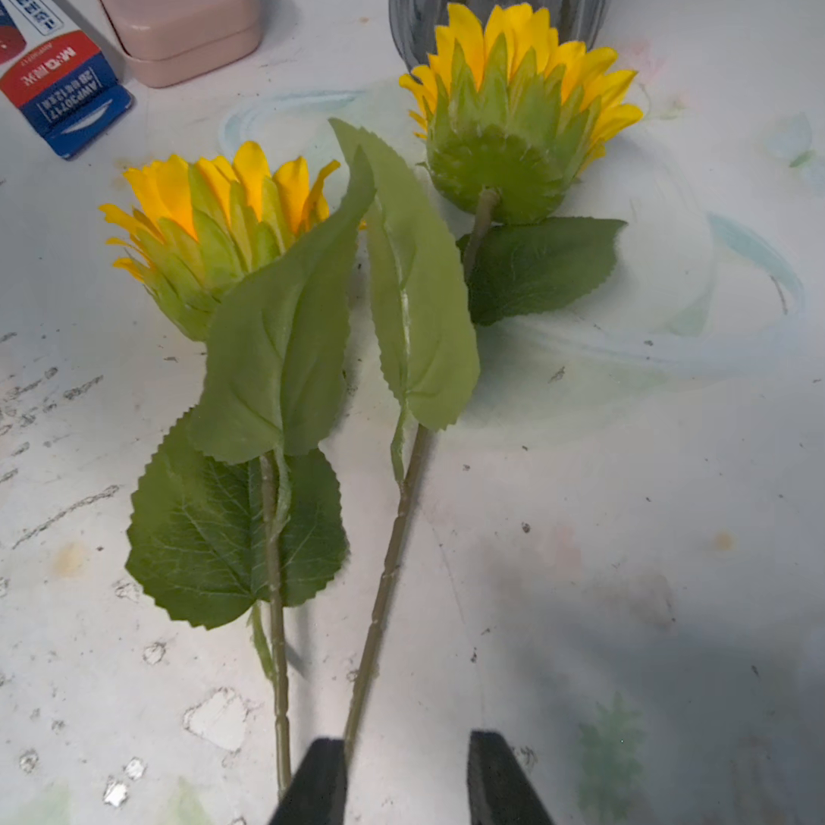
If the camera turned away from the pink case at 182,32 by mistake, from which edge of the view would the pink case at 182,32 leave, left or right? left
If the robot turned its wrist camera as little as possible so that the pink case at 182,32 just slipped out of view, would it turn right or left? right
